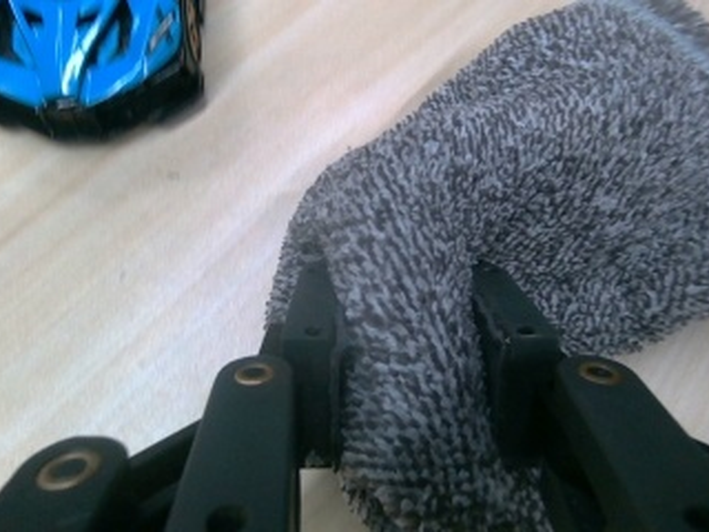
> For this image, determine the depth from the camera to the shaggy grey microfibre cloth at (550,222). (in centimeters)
I'd say 9.7 cm.
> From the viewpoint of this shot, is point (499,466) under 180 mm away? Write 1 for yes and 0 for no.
1
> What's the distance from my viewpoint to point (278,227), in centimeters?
It's 13.8 cm away.
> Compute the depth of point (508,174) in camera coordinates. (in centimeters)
Maybe 9.3 cm.
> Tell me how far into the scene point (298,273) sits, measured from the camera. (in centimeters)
Around 9.4 cm.
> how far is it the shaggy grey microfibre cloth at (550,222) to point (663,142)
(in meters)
Estimated: 0.029 m.
